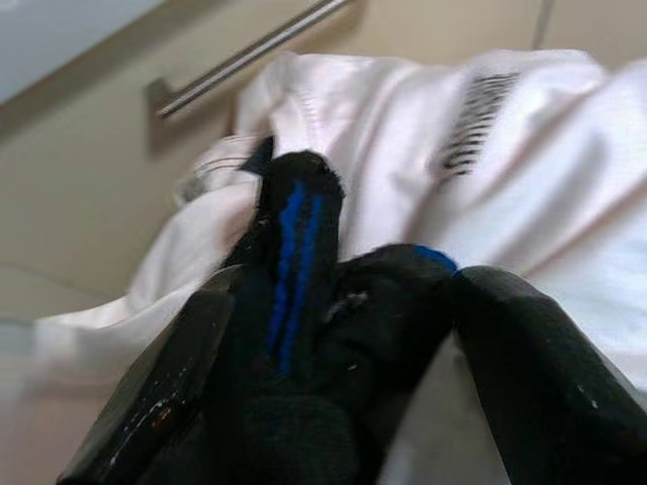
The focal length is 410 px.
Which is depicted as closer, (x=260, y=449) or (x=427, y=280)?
(x=260, y=449)

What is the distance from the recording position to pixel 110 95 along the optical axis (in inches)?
9.97

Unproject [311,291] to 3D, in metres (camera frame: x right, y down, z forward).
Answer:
(-0.004, 0.012, 0.102)

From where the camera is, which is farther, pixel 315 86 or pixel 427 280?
pixel 315 86

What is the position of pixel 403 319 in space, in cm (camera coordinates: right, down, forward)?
(1.9, 1.9, 10.1)

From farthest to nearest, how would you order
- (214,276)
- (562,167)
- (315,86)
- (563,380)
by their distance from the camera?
(315,86), (562,167), (214,276), (563,380)

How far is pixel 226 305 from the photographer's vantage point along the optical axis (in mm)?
74

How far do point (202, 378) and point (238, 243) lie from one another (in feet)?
0.20

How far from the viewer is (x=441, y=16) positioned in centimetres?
35.2

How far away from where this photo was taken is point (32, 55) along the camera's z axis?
20.4 cm

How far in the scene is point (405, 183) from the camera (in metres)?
0.16

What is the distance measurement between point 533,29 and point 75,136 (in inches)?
17.98

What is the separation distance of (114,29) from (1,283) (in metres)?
0.24

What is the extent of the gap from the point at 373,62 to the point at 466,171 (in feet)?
0.41

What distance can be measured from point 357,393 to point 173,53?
24.1 cm

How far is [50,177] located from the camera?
27.5 centimetres

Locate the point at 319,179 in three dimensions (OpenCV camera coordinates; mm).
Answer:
(-2, -17, 110)

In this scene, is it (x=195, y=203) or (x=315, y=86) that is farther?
(x=315, y=86)

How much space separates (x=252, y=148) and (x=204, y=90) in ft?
0.26

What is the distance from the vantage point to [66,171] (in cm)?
27.8

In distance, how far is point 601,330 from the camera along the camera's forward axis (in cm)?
9.5

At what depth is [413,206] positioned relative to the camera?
0.15m

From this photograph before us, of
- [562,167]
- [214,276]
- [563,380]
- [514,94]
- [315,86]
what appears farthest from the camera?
[315,86]
